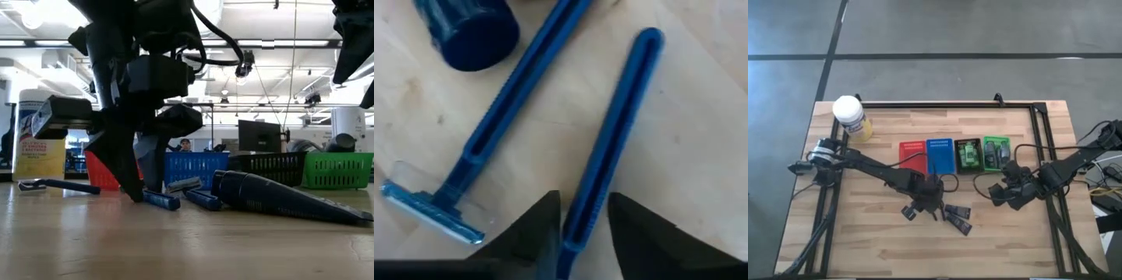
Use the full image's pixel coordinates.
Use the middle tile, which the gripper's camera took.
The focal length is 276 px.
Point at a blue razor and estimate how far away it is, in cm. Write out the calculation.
Pixel: (604, 145)
Endpoints: (588, 160), (615, 170)
Span in the image = √((615 − 588)² + (170 − 160)²) = 29 px
True span ≈ 1.0 cm
Distance from the camera = focal length × true span ÷ span in the image = 276 × 1.0 ÷ 29 = 9.5 cm
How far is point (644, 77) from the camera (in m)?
0.094
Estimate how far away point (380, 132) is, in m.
0.108
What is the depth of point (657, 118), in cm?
9.9
